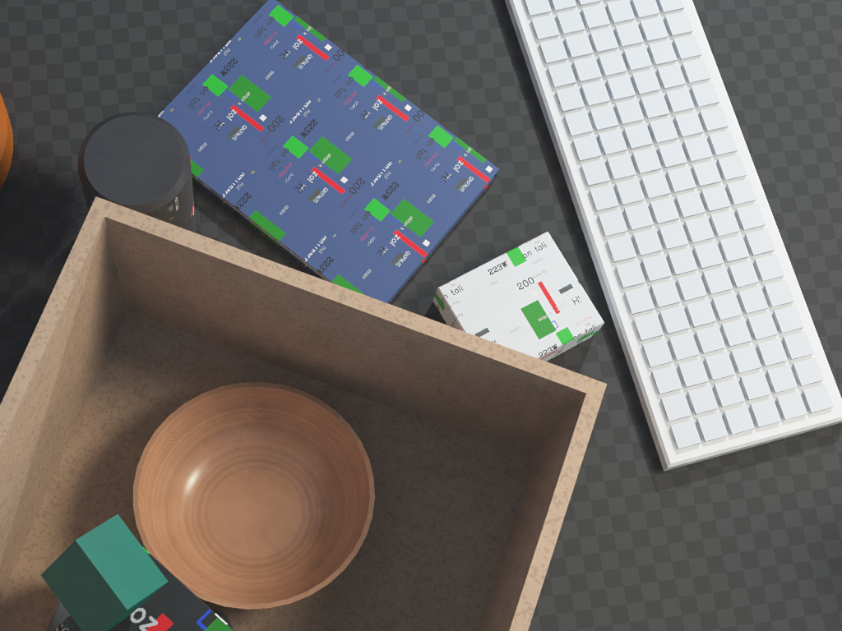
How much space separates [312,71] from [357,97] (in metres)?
0.036

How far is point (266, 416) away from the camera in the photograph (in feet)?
3.243

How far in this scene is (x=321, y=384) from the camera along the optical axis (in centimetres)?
101.5

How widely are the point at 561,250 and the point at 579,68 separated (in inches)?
5.17

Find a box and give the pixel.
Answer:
[522,301]

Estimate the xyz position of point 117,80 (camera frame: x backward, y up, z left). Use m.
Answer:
(-1.069, 0.161, 0.207)

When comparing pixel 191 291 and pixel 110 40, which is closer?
pixel 191 291

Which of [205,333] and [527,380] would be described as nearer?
[527,380]

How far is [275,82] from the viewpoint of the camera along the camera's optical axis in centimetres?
106.9

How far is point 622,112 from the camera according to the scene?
108.4 centimetres

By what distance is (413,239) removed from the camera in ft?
3.425

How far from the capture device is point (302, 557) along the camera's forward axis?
96.4cm

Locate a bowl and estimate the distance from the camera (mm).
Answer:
(254, 495), 981 mm

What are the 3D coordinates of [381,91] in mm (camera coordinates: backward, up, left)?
(-1075, 154, 27)

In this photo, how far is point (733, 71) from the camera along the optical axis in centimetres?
112.3

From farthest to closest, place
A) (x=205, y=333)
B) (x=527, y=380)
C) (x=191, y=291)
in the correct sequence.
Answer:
(x=205, y=333) → (x=191, y=291) → (x=527, y=380)

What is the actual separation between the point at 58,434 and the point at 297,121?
270 mm

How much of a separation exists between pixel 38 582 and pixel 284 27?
0.408 m

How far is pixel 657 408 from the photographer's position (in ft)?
3.357
